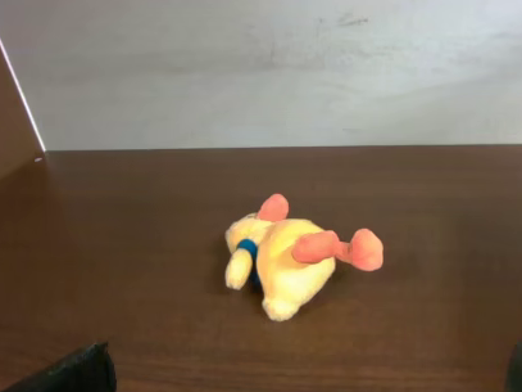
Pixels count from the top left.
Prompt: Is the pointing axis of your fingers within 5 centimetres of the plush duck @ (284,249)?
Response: No

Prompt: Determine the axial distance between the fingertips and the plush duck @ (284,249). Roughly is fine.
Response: ~20 centimetres

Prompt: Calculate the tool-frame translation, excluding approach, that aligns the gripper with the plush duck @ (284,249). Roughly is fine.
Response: 2 centimetres left; 9 centimetres down

